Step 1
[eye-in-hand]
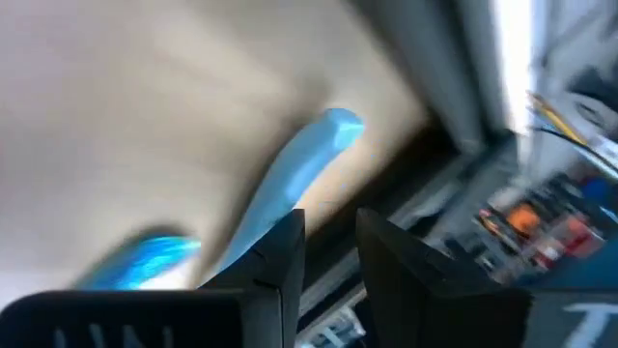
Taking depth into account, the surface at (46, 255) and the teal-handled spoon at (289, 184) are 2.8 inches apart.
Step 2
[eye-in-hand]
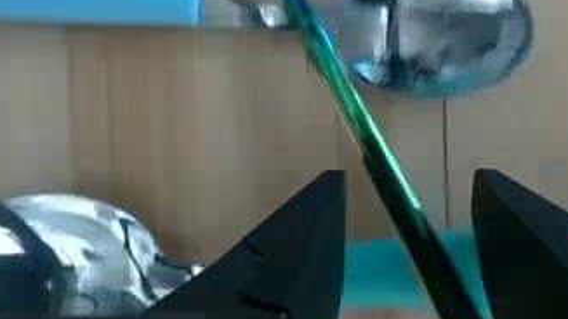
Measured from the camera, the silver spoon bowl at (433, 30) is 4.1 inches away.
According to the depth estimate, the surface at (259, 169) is 4.8 inches from the camera.
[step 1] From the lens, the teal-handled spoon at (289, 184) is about 4.2 inches away.
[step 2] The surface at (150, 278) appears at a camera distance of 4.8 inches.
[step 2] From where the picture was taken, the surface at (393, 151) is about 4.6 inches away.
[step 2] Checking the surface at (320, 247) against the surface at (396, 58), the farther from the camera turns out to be the surface at (396, 58).
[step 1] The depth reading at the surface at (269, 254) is 2.8 inches.
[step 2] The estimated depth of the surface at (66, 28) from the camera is 5.2 inches.
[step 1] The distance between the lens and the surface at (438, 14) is 3.1 inches.
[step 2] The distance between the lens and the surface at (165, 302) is 2.6 inches.
